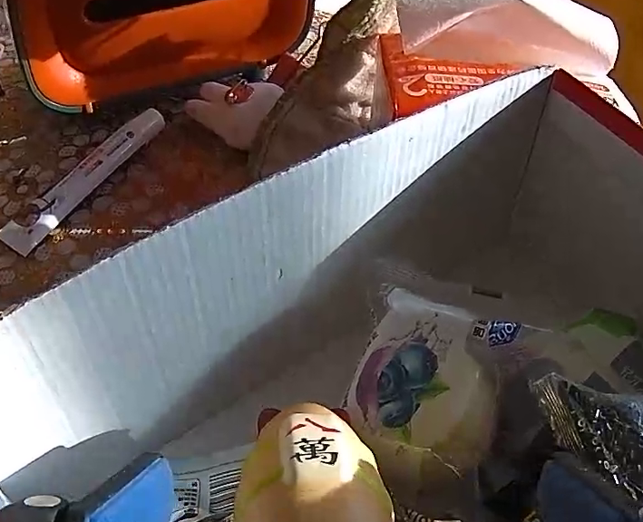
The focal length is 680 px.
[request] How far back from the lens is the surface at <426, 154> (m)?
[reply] 0.263
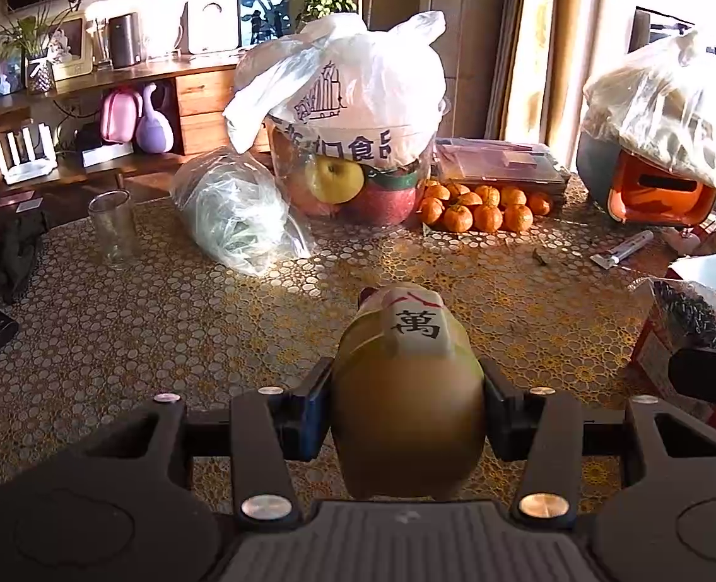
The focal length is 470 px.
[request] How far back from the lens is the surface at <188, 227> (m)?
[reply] 0.527
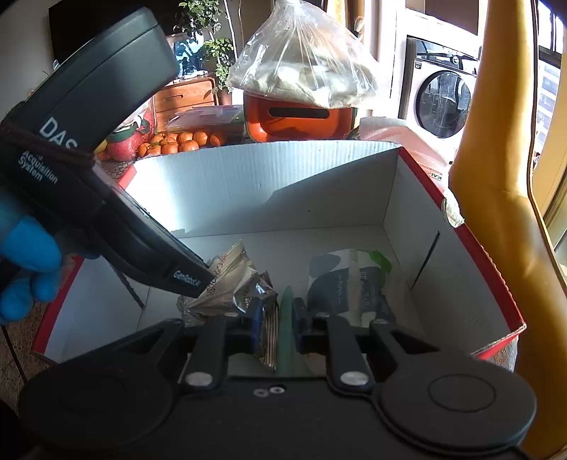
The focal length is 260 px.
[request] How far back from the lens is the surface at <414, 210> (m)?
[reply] 0.221
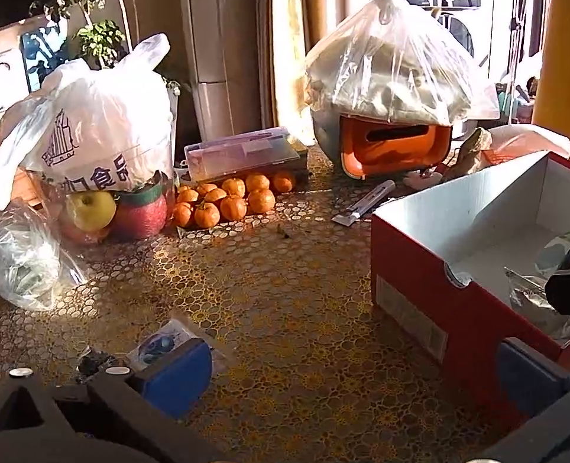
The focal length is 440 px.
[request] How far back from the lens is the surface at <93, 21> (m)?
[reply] 1.514
